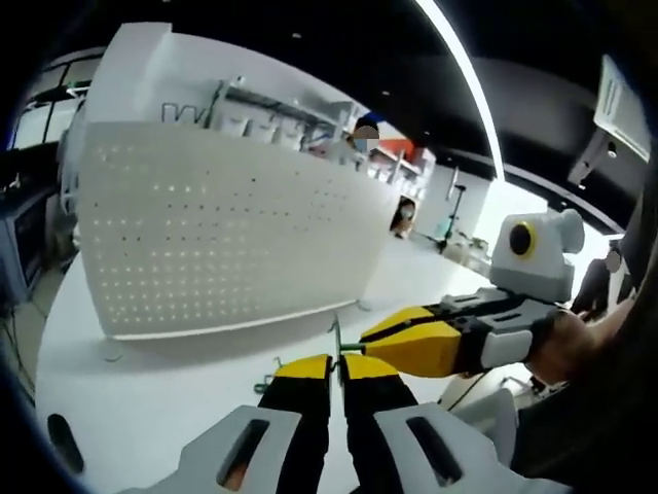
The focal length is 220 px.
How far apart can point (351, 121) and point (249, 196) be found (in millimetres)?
2748

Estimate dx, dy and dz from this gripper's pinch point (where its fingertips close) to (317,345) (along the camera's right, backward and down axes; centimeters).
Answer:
(-3.2, -33.1, 15.7)

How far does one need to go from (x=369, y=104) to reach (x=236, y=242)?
3.80 m

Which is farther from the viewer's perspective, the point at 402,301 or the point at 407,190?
the point at 407,190

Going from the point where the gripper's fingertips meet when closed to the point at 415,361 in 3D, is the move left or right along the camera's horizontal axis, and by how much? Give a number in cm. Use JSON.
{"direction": "right", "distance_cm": 4.8}

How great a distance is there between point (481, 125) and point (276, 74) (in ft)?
10.77

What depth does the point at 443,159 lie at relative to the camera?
15.502 ft

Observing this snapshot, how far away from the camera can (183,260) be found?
295 mm

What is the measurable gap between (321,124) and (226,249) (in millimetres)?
2941

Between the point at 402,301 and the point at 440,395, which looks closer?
the point at 440,395

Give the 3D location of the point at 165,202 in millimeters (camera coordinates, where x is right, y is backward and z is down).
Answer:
(-241, -241, -71)

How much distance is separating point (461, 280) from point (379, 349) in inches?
57.65

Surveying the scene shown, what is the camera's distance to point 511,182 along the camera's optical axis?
3919 mm

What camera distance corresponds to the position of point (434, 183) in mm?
4854

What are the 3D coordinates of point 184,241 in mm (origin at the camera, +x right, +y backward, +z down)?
(-231, -285, -16)

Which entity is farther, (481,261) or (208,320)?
(481,261)

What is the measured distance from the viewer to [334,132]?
260.0cm

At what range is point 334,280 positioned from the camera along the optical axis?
0.57 meters

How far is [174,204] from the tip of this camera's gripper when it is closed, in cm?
28.7

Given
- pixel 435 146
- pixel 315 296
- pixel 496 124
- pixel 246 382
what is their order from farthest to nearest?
pixel 435 146 > pixel 496 124 > pixel 315 296 > pixel 246 382

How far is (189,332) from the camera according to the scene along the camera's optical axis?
348 mm

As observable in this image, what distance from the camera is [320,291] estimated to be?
0.55 metres

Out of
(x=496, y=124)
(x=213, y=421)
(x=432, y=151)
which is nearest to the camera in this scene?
(x=213, y=421)

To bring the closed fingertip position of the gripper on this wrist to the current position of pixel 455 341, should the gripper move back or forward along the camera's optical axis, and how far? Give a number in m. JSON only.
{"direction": "back", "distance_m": 0.028}

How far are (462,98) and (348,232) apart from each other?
321.6cm

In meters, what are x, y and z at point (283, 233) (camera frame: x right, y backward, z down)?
(-0.093, -0.405, -0.035)

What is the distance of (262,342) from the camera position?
1.353ft
